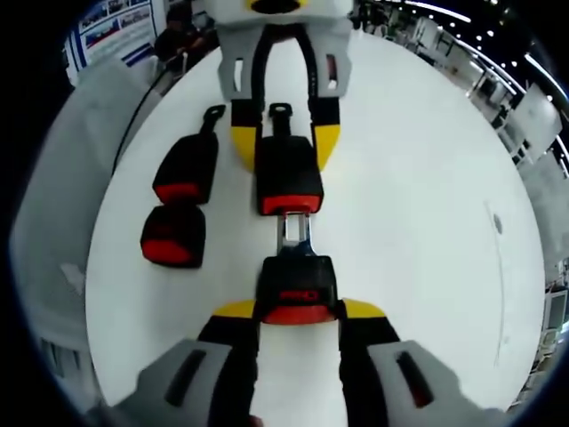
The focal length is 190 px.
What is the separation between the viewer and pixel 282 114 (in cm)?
20.3

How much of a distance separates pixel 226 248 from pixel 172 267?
0.05 metres

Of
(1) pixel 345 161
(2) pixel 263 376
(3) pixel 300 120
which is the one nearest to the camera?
(2) pixel 263 376

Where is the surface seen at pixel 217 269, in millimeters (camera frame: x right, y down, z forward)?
(-56, 40, 135)

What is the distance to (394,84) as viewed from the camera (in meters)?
0.31

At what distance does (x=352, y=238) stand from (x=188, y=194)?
13.9 cm

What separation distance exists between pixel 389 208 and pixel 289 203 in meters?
0.10

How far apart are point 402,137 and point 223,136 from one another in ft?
0.79

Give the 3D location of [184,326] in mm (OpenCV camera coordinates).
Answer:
(-83, 85, 113)

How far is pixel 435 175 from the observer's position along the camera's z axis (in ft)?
0.64

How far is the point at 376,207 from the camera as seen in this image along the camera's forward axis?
166 millimetres

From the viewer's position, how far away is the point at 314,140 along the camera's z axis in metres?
0.14

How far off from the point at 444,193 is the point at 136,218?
1.188 feet

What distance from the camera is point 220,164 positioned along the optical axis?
0.574 ft

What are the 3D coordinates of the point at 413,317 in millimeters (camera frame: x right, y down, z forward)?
(112, 90, 125)

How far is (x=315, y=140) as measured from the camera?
0.14 m

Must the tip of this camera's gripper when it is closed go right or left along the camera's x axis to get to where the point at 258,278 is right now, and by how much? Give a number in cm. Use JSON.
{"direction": "left", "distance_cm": 2.8}

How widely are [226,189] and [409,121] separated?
30.6 centimetres

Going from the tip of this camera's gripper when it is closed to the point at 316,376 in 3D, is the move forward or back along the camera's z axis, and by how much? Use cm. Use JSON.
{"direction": "back", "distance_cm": 2.1}

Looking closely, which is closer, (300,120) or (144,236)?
(144,236)

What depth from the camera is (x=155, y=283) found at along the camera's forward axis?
0.405ft

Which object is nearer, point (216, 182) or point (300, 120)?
point (216, 182)

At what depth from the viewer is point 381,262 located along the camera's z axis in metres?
0.14

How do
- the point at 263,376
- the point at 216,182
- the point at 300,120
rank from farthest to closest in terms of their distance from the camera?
the point at 300,120, the point at 216,182, the point at 263,376

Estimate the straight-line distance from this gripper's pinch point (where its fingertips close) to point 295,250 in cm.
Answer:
3.9

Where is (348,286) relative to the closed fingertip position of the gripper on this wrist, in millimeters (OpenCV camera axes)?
(42, -8, 11)

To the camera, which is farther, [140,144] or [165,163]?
[140,144]
